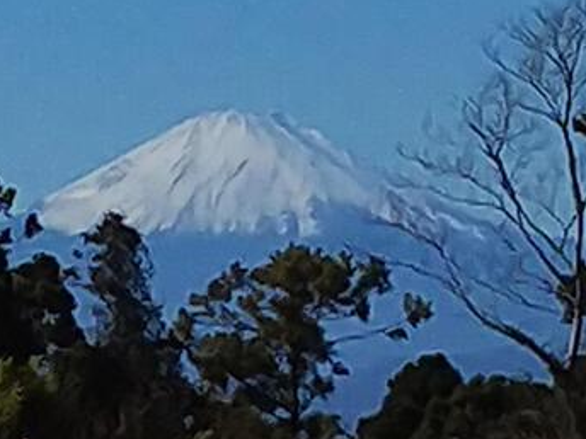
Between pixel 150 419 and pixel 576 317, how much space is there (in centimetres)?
729

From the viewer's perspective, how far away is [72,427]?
3720 cm

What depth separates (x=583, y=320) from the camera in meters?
41.4

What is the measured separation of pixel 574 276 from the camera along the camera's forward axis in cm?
4102

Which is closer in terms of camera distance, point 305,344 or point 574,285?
point 574,285

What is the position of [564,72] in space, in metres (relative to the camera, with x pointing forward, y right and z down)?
(40.79, 4.35, -2.36)

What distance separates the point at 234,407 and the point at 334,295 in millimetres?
5501

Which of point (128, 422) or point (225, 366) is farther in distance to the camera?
point (225, 366)

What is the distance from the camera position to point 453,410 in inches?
1801

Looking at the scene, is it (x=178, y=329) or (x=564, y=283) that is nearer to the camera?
(x=564, y=283)

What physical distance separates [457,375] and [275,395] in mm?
3626

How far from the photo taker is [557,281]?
41.8m

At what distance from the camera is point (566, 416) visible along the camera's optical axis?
39149mm

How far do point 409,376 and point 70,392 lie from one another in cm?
1257

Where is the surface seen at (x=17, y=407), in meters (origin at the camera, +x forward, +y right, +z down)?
(34.95, -3.80, 2.60)

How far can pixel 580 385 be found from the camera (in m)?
41.2

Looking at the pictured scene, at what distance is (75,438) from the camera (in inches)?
1461

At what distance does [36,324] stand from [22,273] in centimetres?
138

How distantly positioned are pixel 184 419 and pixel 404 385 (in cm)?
520

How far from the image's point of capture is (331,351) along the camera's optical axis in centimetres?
5031

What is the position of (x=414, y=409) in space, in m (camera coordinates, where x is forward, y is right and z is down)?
(48.04, 2.30, 3.58)
